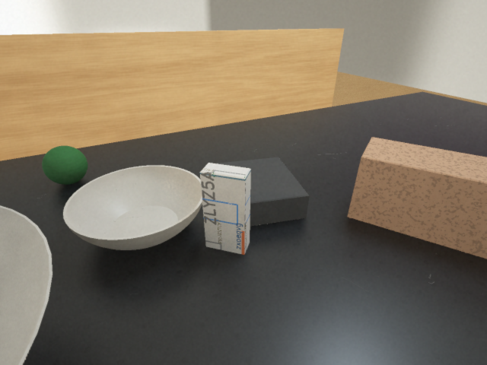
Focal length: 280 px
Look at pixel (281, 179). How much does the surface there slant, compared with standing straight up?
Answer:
90°.
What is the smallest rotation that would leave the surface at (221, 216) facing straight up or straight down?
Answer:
90°.
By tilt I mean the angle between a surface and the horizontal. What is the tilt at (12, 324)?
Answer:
46°.
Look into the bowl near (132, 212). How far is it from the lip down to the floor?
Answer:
3 centimetres.
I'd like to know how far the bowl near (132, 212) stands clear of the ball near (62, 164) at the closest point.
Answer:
6 centimetres.
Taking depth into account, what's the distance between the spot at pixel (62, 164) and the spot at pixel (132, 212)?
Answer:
9 centimetres.
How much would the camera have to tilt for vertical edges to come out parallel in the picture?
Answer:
30°.
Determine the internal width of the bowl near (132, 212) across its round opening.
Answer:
10 centimetres.
